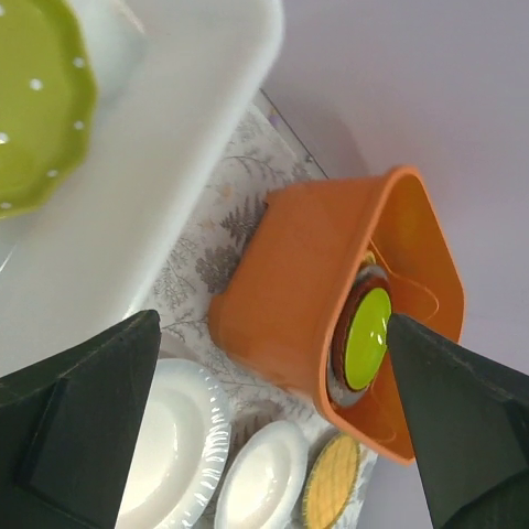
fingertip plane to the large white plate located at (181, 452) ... 6 centimetres
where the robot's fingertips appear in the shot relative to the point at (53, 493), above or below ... above
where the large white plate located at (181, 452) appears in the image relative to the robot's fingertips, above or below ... below
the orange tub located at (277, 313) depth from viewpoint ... 41 centimetres
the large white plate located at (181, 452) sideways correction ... 10 centimetres left
